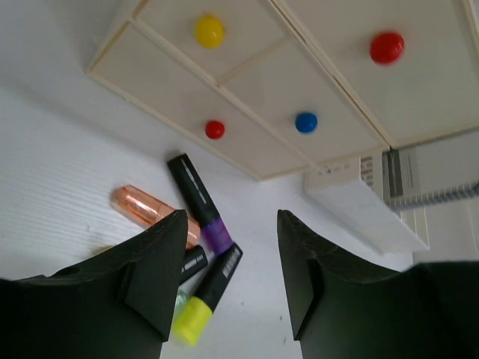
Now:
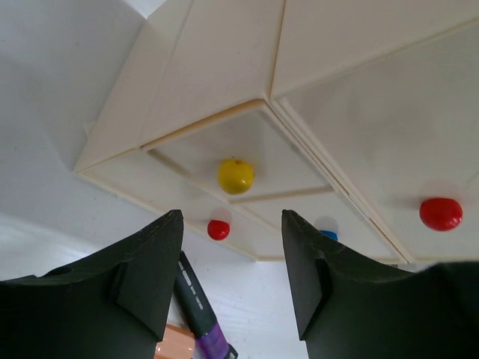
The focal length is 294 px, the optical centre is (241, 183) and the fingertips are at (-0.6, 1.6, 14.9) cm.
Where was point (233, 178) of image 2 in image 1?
[205, 30]
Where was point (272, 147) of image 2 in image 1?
out of view
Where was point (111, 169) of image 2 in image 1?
[115, 59]
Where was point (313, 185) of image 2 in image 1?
[275, 38]
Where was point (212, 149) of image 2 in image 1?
[187, 6]
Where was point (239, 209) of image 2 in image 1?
[225, 91]
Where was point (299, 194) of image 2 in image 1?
[267, 52]
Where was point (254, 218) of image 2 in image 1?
[241, 104]
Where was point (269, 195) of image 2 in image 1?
[245, 63]
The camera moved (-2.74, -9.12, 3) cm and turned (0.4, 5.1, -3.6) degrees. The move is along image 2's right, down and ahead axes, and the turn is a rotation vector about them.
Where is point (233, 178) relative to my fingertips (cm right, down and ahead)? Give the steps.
Same point in image 1: (205, 30)
Lens distortion: small
Corrected for the turn = (205, 30) rotated by (-0.4, -5.1, 3.6) degrees = (188, 28)
Parallax in y = 28 - 178 = -150 px
Pixels from centre = 28 - 183 = -155 px
Depth = (focal length * move down - pixels from centre * move ahead) / parallax = (294 * (-9.12) - (-155) * 3) / (-150) = (-2681.28 - (-465)) / (-150) = -2216.28 / (-150) = 14.8 cm
Right of the camera = (x - centre x) * depth / focal length = (233 - 241) * 14.8 / 294 = -0.4 cm
Down from the camera = (y - centre y) * depth / focal length = (178 - 183) * 14.8 / 294 = -0.3 cm
Offset = (right, down, depth) - fingertips = (-0.4, -0.3, 14.8) - (-0.6, 1.6, 14.9) = (0.2, -1.9, -0.1) cm
Between the fingers? maybe
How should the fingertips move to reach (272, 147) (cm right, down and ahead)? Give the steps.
Same point in image 1: out of view, so can't triangulate
Depth by eye: about 13.1 cm
Right of the camera = (x - centre x) * depth / focal length = (272 - 241) * 13.1 / 294 = 1.4 cm
Down from the camera = (y - centre y) * depth / focal length = (147 - 183) * 13.1 / 294 = -1.6 cm
Offset = (right, down, depth) - fingertips = (1.4, -1.6, 13.1) - (-0.6, 1.6, 14.9) = (2.0, -3.2, -1.8) cm
Between the fingers? no
